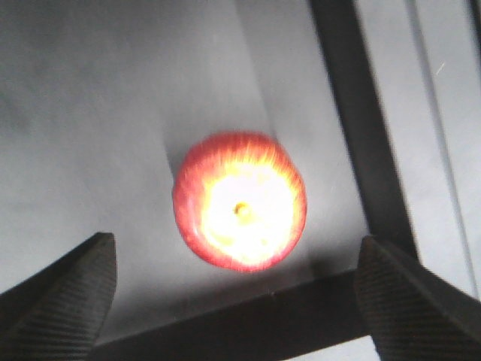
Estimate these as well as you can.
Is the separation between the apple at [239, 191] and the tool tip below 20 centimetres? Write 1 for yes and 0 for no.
1
